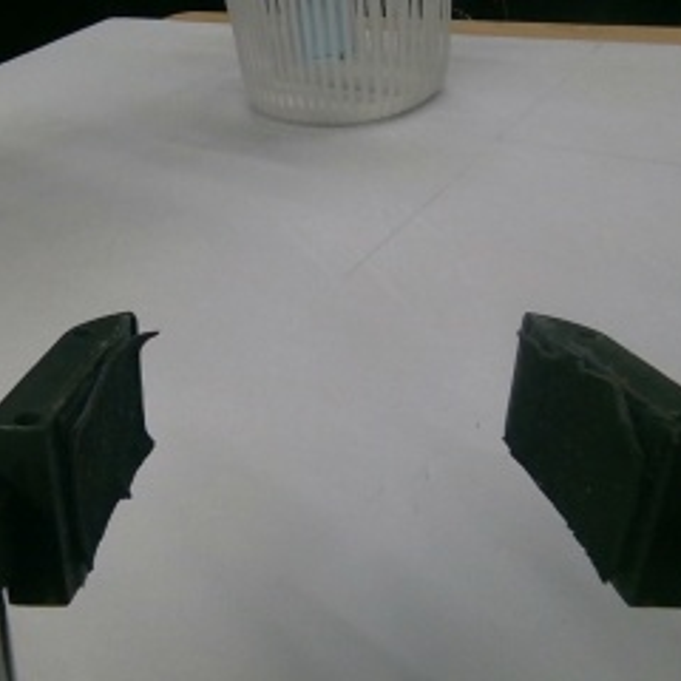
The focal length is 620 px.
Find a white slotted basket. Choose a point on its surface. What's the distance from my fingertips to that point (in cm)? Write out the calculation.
Where the fingertips would meet: at (325, 376), depth ≈ 11.2 cm
White slotted basket: at (341, 58), depth ≈ 32.0 cm
Ahead = object depth - fingertip depth = 32.0 - 11.2 = 20.8 cm
Right of the fingertips ≈ 2.5 cm
Down from the fingertips ≈ -15.3 cm
Distance = √(ahead² + right² + down²) = √(20.8² + 2.5² + (-15.3)²) = 25.9 cm
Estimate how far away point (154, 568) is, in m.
0.16
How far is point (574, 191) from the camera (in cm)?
25.9
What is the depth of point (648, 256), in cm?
21.9
